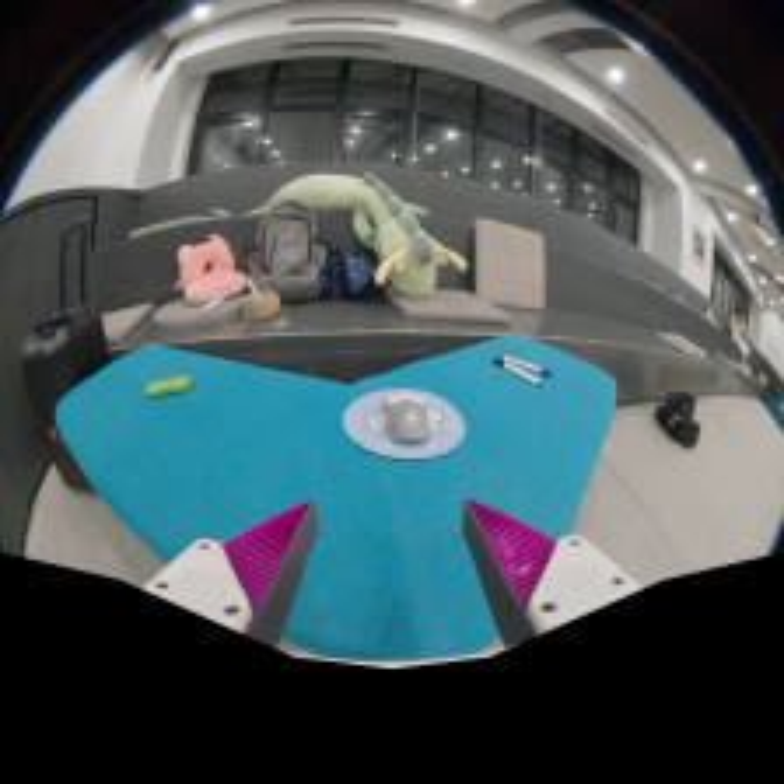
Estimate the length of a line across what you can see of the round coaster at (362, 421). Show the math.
Real size ≈ 19.7 cm
Edges: (344, 425), (463, 425)
Size in pixels = 463 - 344 = 119 px
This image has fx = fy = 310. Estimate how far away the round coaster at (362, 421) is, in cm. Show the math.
Distance = focal length × real size / size in pixels = 310 × 19.7 / 119 = 51.3 cm
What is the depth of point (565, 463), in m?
0.43
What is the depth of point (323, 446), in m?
0.44
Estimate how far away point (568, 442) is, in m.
0.48
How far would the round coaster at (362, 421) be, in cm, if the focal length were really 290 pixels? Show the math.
Distance = focal length × real size / size in pixels = 290 × 19.7 / 119 = 48.0 cm
